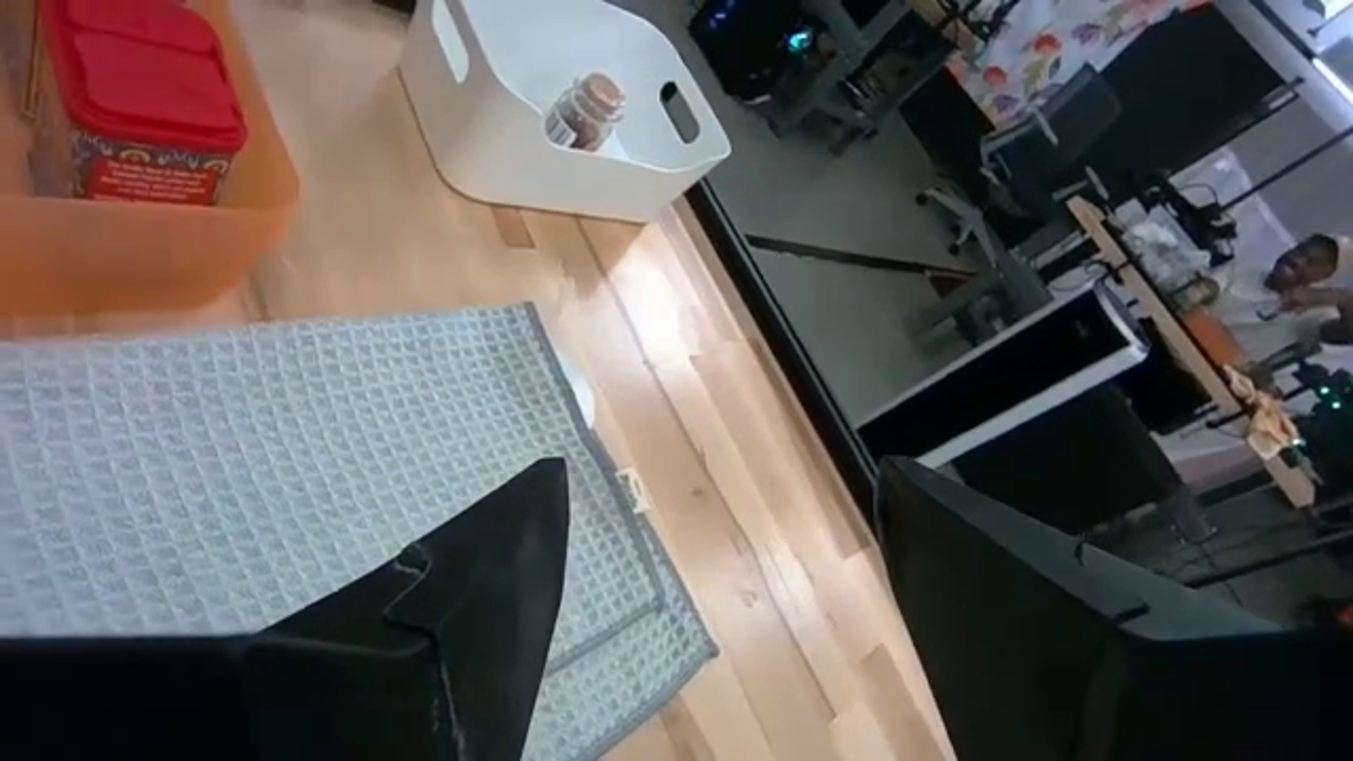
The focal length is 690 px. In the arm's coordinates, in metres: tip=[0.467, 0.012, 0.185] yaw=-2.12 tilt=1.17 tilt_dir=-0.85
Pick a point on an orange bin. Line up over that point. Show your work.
Orange bin: pixel (96, 254)
Where the gripper would land: (368, 739)
Offset right in the image ≈ -0.135 m
Offset up in the image ≈ 0.115 m
Image right, in the arm's axes = (cos(yaw), sin(yaw)) = (cos(-2.12), sin(-2.12)) = (-0.522, -0.853)
Image up, in the arm's axes = (-sin(yaw), cos(yaw)) = (0.853, -0.522)
Move = offset right * image right + offset up * image up = -0.135 * (-0.522, -0.853) + 0.115 * (0.853, -0.522) = (0.169, 0.055) m
New position = tip + move = (0.467, 0.012) + (0.169, 0.055) = (0.636, 0.067) m
Length of the move = sqrt(0.169^2 + 0.055^2) = 0.178 m
Lined up before the move (within 0.02 m)? 0.178 >= 0.02, so no
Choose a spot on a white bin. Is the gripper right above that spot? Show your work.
White bin: pixel (480, 91)
Where the gripper would land: (368, 739)
Offset right in the image ≈ -0.045 m (measured parallel to the ground, though from here the point appears right of the landing spot)
Offset up in the image ≈ 0.294 m
Image right, in the arm's axes = (cos(yaw), sin(yaw)) = (cos(-2.12), sin(-2.12)) = (-0.522, -0.853)
Image up, in the arm's axes = (-sin(yaw), cos(yaw)) = (0.853, -0.522)
Move = offset right * image right + offset up * image up = -0.045 * (-0.522, -0.853) + 0.294 * (0.853, -0.522) = (0.274, -0.115) m
New position = tip + move = (0.467, 0.012) + (0.274, -0.115) = (0.741, -0.103) m
Length of the move = sqrt(0.274^2 + (-0.115)^2) = 0.297 m
Lined up (within 0.02 m)? 0.297 >= 0.02, so no
